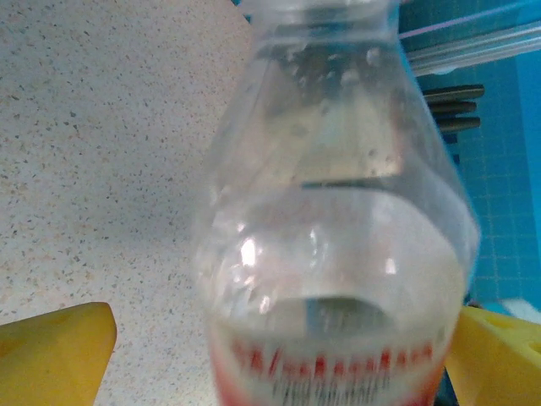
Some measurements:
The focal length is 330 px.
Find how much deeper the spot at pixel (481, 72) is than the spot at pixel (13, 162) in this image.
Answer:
approx. 0.434 m
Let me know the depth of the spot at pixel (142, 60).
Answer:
approx. 0.306 m
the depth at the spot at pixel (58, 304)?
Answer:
approx. 0.221 m
